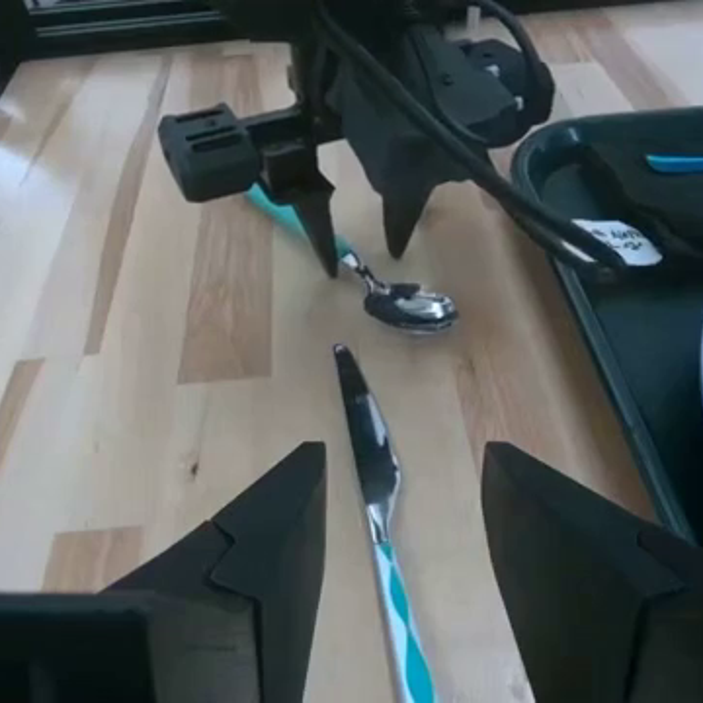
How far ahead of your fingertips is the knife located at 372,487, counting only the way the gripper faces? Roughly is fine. Only counting the approach direction, the knife located at 372,487 is forward of the fingertip plane by 13 centimeters.
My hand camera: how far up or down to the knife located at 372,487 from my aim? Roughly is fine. The up/down move of the end effector in its own frame that lines it up with the knife located at 372,487 is 9 centimeters down.
